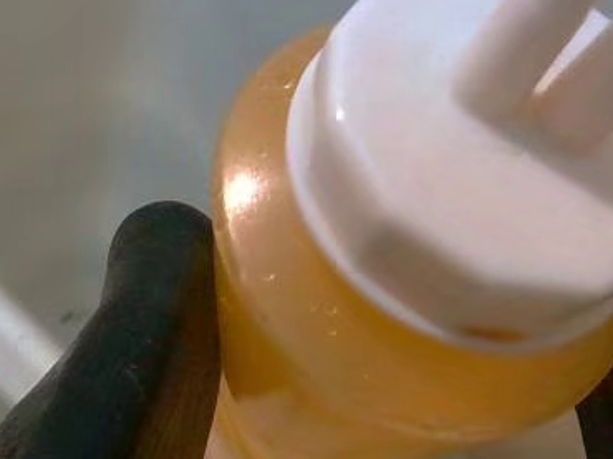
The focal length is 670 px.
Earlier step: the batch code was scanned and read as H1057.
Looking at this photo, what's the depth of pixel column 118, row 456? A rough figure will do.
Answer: 6 centimeters
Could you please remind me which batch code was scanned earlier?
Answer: H1057
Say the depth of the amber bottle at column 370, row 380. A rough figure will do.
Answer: 6 centimeters
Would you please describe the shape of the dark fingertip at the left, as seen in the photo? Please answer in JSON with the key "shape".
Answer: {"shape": "rounded"}
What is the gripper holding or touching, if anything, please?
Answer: A bottle with a white cap
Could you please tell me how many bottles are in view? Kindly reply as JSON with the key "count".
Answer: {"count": 1}
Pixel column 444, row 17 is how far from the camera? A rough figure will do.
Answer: 7 centimeters
